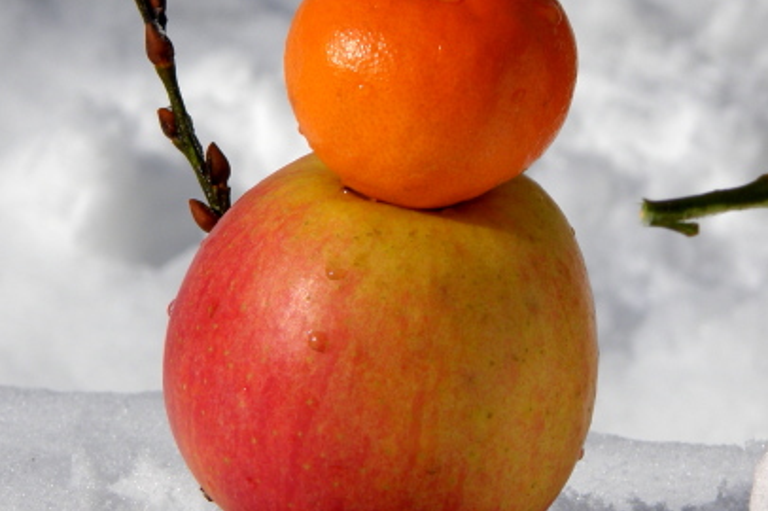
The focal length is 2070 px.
[request] Give me the depth of the twig with buds near 163,63.
[reply] 421 millimeters.
[request] Judging from the image, how far is the mandarin orange near 428,70 from the apple near 384,368?
[reply] 54 millimeters.
[request] Estimate how far from the lens the mandarin orange is.
[reply] 373 millimeters.
